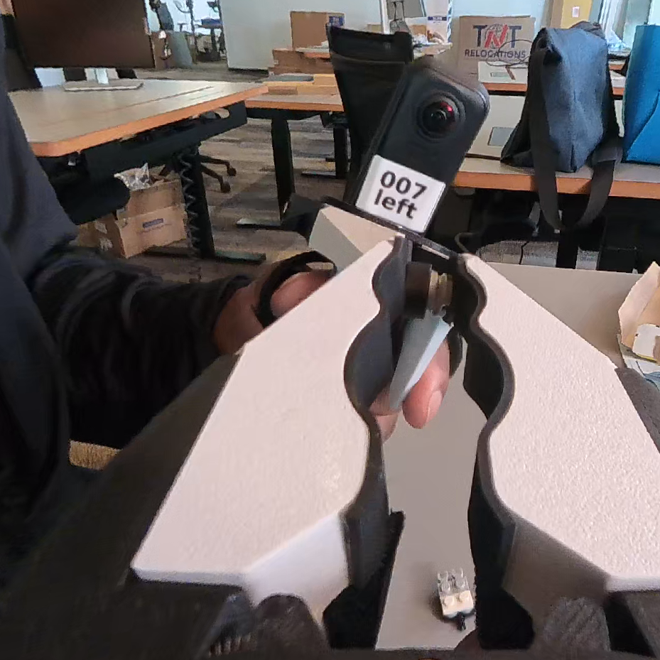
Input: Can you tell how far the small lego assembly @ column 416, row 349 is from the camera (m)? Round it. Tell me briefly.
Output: The range from the camera to the small lego assembly @ column 416, row 349 is 0.18 metres.
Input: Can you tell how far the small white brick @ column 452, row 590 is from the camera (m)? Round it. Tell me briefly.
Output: The range from the camera to the small white brick @ column 452, row 590 is 0.30 metres.
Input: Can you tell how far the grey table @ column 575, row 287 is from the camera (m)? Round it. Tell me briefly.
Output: The range from the camera to the grey table @ column 575, row 287 is 0.62 metres.
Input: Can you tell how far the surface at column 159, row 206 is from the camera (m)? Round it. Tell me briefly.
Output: The range from the camera to the surface at column 159, row 206 is 2.86 metres.
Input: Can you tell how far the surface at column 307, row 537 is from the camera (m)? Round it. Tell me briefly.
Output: The range from the camera to the surface at column 307, row 537 is 0.07 metres.
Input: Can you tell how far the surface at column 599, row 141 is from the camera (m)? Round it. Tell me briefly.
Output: The range from the camera to the surface at column 599, row 141 is 1.12 metres.
